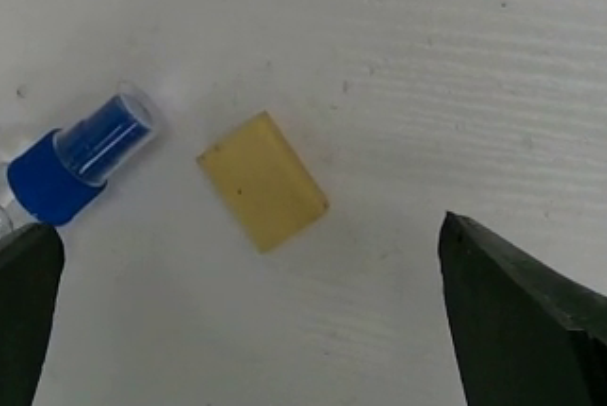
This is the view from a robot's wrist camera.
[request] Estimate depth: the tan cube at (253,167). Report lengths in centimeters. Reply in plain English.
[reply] In this image, the depth of the tan cube at (253,167) is roughly 19.7 cm.
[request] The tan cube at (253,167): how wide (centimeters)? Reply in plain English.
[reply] For the tan cube at (253,167), the width is 2.3 cm.
